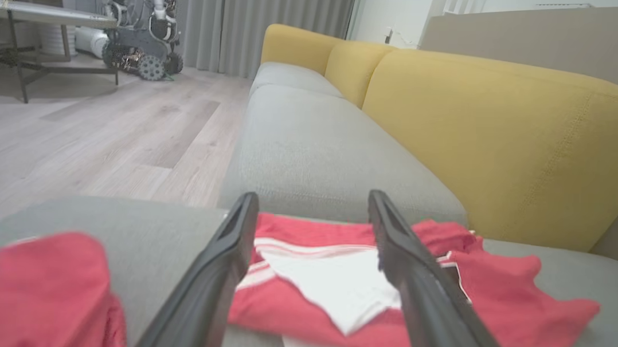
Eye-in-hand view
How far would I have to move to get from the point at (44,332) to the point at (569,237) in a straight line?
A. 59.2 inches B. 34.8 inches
B
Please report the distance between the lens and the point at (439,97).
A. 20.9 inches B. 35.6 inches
B
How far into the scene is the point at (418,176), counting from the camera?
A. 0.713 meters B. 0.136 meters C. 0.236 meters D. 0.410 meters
A
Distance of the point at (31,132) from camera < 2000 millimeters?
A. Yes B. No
A
